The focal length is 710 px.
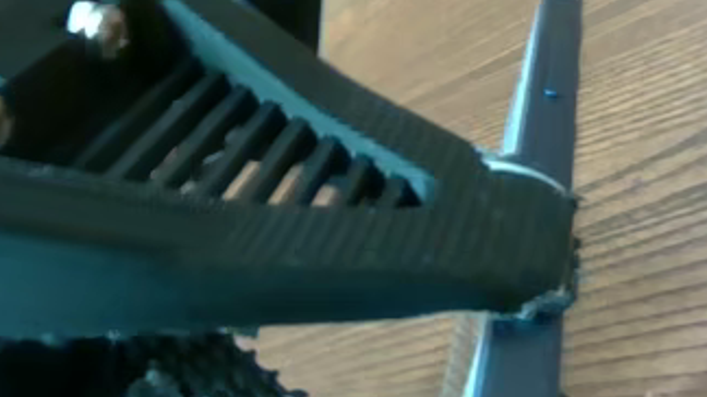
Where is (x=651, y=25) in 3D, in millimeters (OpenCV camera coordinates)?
(142, -83, 330)

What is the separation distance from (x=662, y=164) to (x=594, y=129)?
1.80 inches

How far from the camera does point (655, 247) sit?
10.74 inches

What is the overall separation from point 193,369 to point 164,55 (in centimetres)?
6.9

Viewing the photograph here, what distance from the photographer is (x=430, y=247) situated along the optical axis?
7.4cm

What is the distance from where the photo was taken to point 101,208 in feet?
0.217

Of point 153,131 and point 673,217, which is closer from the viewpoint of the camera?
point 153,131

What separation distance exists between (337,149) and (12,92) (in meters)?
0.037

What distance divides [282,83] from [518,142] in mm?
31

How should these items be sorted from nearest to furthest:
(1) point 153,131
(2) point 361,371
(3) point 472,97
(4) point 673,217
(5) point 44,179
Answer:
(5) point 44,179
(1) point 153,131
(4) point 673,217
(2) point 361,371
(3) point 472,97

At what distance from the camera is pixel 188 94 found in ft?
0.304

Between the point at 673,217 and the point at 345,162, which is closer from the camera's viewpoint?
the point at 345,162

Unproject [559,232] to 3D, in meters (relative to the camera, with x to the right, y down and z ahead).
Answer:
(0.023, 0.004, 0.079)

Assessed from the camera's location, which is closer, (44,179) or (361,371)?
(44,179)

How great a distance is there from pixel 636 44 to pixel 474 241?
29.4 centimetres

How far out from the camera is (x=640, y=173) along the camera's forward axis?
29.5cm

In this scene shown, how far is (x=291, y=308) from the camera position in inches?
2.74

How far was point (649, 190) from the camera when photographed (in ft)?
0.943

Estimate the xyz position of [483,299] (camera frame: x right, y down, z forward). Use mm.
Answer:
(13, 10, 73)

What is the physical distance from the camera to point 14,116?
0.251 feet

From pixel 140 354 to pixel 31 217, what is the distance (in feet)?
0.287

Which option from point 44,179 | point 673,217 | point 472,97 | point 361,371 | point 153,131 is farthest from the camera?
point 472,97

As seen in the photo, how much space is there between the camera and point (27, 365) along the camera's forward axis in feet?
0.409
